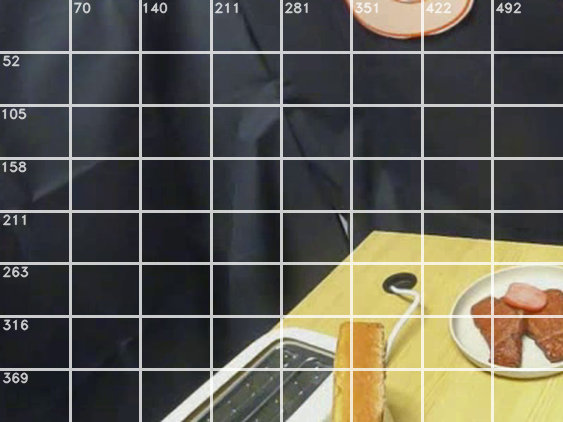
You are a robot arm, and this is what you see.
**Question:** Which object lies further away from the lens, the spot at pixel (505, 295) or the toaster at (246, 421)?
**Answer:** The spot at pixel (505, 295).

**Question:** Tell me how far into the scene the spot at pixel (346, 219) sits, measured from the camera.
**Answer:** 113.1 centimeters.

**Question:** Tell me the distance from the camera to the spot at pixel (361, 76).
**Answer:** 91.8 centimeters.

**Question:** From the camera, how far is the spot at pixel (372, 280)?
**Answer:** 71.6 centimeters.

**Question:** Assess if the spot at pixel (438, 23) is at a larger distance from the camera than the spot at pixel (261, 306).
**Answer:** No.

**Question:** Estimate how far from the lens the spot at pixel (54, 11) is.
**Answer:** 73.9 centimeters.

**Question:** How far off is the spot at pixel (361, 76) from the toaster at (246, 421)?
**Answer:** 80.9 centimeters.

